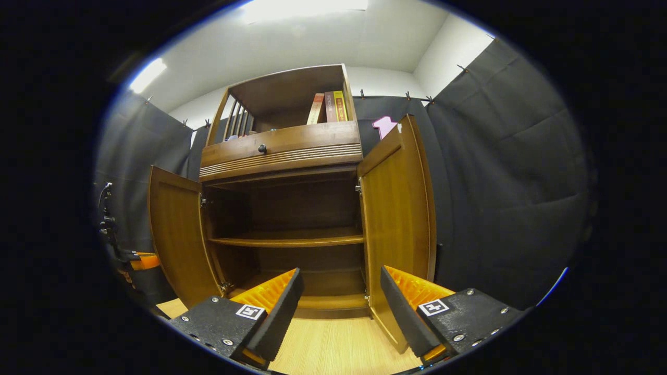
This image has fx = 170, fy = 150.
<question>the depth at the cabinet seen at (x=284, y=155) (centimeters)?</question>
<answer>45.5 cm</answer>
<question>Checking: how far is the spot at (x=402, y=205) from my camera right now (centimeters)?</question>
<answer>23.0 cm</answer>
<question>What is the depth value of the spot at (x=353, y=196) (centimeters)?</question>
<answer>86.5 cm</answer>
